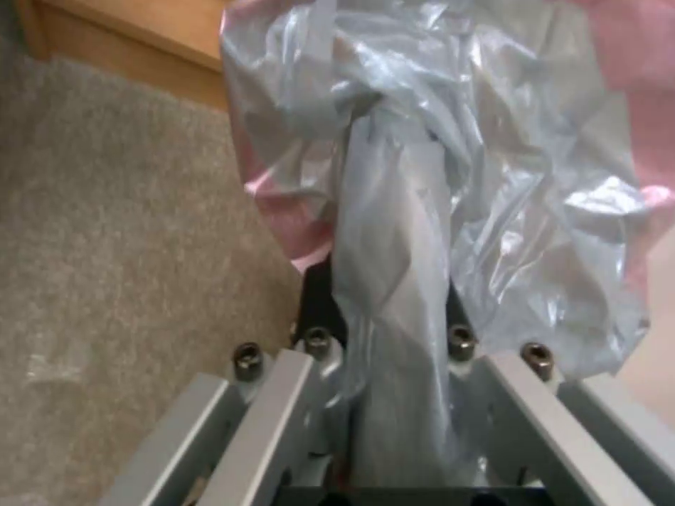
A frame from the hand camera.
Query: which is nearer, pixel <62, 116> or pixel <36, 366>
Result: pixel <36, 366>
Query: Tell me the distance from the camera to pixel <119, 399>. Answer in m. Leave out the unit.
Result: 0.300
Query: distance camera pixel <525, 192>
Answer in m. Leave out the unit.
Result: 0.137
Query: What's the depth to pixel <168, 295> (m)? Leave out the unit.
Result: 0.339
Query: the depth at pixel <80, 128> (m)? Leave out the unit.
Result: 0.350
